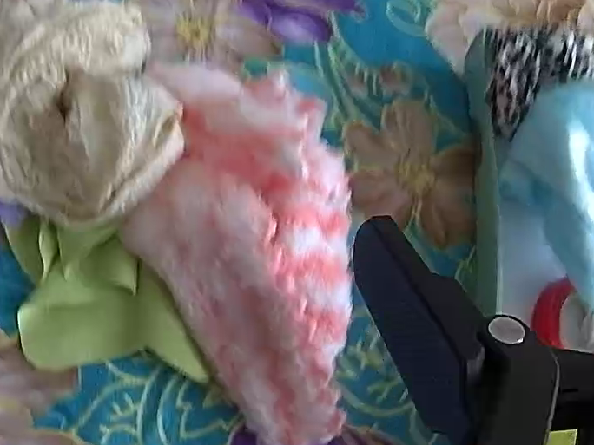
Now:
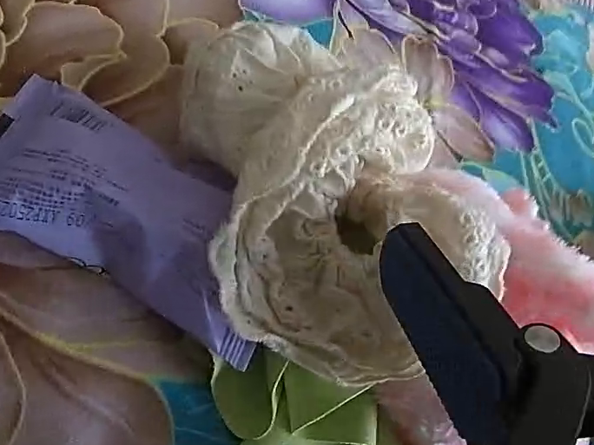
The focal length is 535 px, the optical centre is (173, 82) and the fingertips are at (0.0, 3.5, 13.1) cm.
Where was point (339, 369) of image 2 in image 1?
[67, 214]
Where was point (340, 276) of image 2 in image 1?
[57, 148]
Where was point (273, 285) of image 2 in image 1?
[25, 165]
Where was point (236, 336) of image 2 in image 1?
[3, 203]
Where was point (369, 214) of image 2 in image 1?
[69, 103]
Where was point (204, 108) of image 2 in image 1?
out of view
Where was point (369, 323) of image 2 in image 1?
[74, 177]
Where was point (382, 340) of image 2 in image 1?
[84, 188]
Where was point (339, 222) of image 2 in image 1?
[64, 114]
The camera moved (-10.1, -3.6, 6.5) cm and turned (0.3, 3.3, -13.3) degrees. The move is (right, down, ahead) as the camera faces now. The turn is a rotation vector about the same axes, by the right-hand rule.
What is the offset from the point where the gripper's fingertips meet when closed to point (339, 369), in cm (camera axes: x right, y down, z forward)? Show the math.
Match in image 1: (67, 214)
Lens distortion: too large to triangulate
Depth by eye ≈ 11.9 cm
Right of the camera ≈ 4.3 cm
Down from the camera ≈ 7.4 cm
From the fingertips = (right, down, depth) - fingertips = (4.3, 7.4, 11.9) - (0.0, 3.5, 13.1) = (4.3, 3.9, -1.2) cm
Between the fingers? no
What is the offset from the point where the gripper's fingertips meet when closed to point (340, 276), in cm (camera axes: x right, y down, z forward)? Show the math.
Match in image 1: (57, 148)
Lens distortion: significant, but it mostly cancels in the depth
With the camera's turn undone = (57, 148) rotated by (-0.3, -3.3, 13.3) degrees = (12, 119)
Shift in x = 12 - 340 = -328 px
Pixels from centre = 12 - 173 = -161 px
Depth = (focal length · move right - pixels from centre · move ahead) / shift = (535 · (-10.1) - (-161) · 6.5) / (-328) = (-5403.5 - (-1046.5)) / (-328) = -4357 / (-328) = 13.3 cm
Right of the camera ≈ 4.5 cm
Down from the camera ≈ 5.3 cm
From the fingertips = (right, down, depth) - fingertips = (4.5, 5.3, 13.3) - (0.0, 3.5, 13.1) = (4.5, 1.8, 0.2) cm
Between the fingers? maybe
